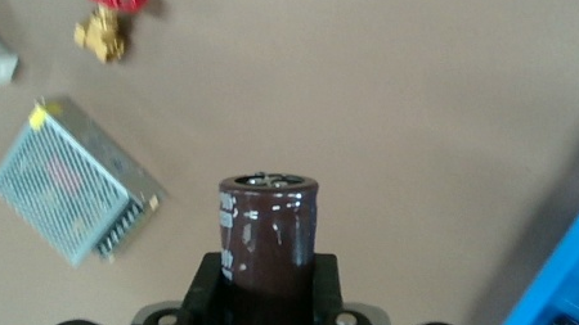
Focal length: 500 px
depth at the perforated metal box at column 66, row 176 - 0.429 metres.
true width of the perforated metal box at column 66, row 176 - 0.129 metres.
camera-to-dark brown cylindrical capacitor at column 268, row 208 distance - 0.136 metres.
